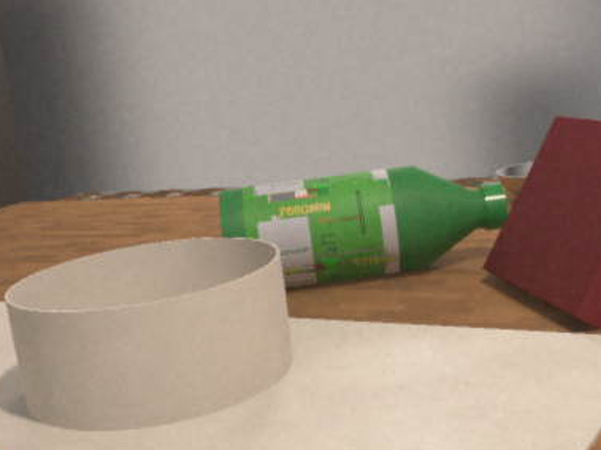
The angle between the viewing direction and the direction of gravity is 79°.
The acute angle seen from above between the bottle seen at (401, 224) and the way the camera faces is 90°.
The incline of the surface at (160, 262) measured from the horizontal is 90°.
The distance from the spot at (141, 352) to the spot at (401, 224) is 23.6 cm.
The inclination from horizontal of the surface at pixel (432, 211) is 77°.
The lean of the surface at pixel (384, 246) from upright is 16°.
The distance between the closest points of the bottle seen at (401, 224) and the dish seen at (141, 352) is 6.0 cm.
